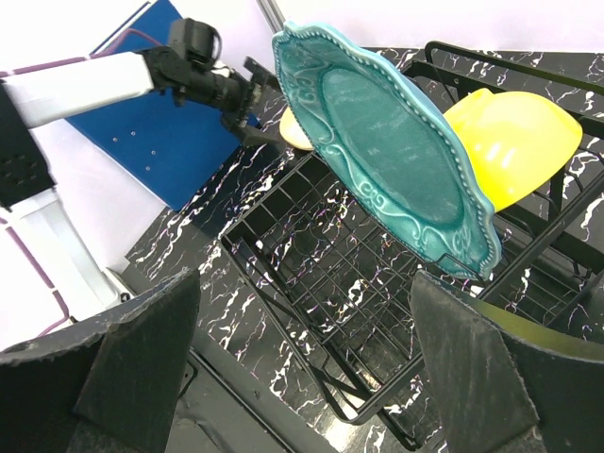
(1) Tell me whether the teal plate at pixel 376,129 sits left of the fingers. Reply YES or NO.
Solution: NO
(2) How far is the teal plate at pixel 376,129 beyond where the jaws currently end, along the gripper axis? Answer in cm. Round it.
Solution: 13 centimeters from the fingertips.
